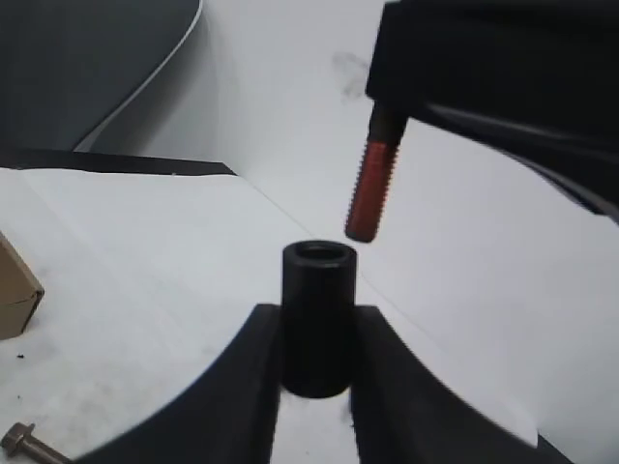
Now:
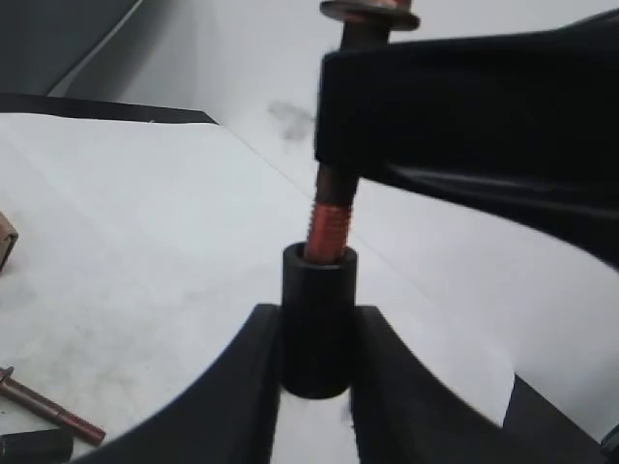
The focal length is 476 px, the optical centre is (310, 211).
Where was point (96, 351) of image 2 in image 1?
[113, 408]
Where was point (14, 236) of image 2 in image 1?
[41, 292]
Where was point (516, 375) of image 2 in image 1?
[540, 435]
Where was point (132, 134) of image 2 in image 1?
[154, 187]
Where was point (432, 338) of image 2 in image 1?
hidden
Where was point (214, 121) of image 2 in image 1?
[233, 172]
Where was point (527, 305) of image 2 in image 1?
[549, 360]
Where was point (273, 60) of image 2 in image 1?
[289, 114]
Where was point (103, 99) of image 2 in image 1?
[126, 151]
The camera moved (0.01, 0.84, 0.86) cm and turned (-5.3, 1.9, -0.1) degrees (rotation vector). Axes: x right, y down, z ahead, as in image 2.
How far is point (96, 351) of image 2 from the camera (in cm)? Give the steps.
In image 1: (113, 408)
Lens distortion: small
With the camera's turn undone = (113, 408) rotated by (5.3, -1.9, 0.1) degrees = (101, 360)
Disparity in y = 360 - 351 = 9 px, too small to triangulate
Estimated depth ≈ 32.8 cm
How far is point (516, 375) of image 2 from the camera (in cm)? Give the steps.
In image 1: (540, 435)
Lens distortion: small
With the camera's turn undone = (540, 435) rotated by (5.3, -1.9, 0.1) degrees = (512, 381)
Disparity in y = 381 - 375 = 6 px, too small to triangulate
Estimated depth ≈ 64.5 cm
